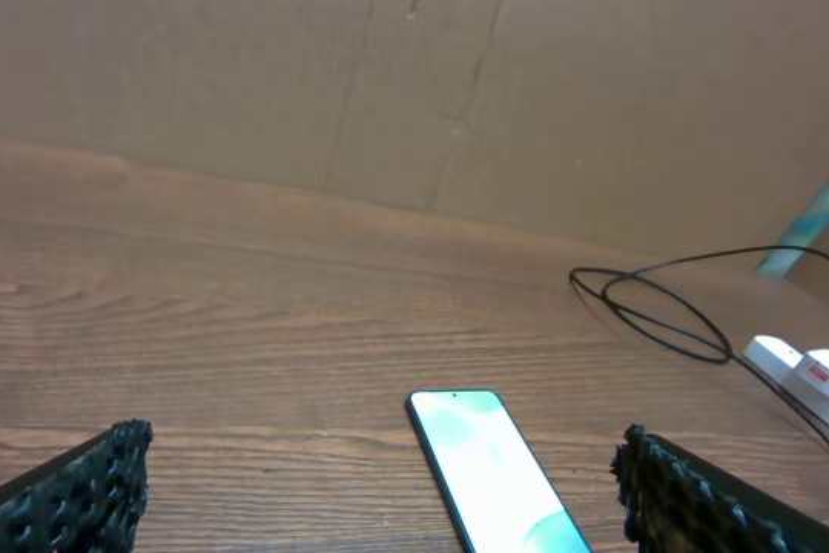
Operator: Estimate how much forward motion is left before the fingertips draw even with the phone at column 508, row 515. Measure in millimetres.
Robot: 129 millimetres in the pointing direction.
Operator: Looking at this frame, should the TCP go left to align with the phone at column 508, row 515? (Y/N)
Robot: N.
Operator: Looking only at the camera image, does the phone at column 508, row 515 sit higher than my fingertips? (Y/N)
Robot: N.
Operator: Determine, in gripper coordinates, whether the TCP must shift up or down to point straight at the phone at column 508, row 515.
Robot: Move down.
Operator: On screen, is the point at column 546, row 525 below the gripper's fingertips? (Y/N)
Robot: Y.
